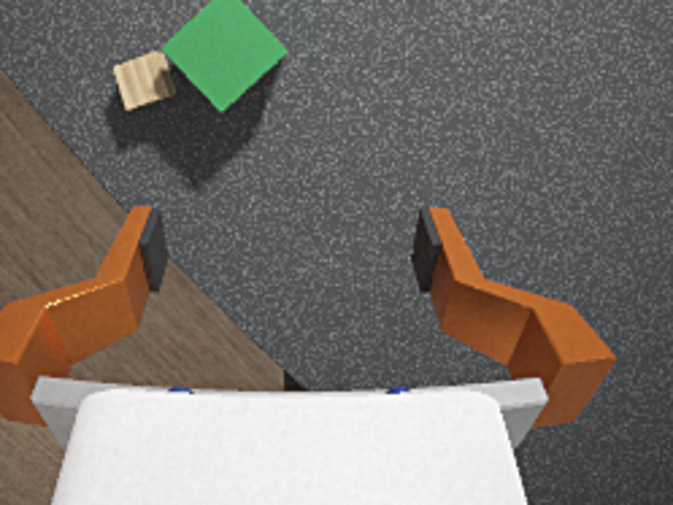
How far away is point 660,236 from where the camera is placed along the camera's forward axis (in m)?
0.507

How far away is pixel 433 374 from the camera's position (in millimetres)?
515

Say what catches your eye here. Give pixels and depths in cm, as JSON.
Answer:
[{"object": "block", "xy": [225, 49], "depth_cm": 32.5}]

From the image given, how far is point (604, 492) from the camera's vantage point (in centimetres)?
64.9

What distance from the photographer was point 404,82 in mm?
413

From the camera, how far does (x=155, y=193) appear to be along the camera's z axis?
41.4 cm

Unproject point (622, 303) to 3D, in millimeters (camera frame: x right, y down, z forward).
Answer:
(336, 65, 528)

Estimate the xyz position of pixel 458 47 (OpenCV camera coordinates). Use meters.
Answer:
(0.109, -0.177, 0.408)

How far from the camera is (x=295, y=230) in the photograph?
443 mm

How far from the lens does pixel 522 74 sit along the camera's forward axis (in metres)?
0.424

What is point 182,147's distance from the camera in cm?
40.5
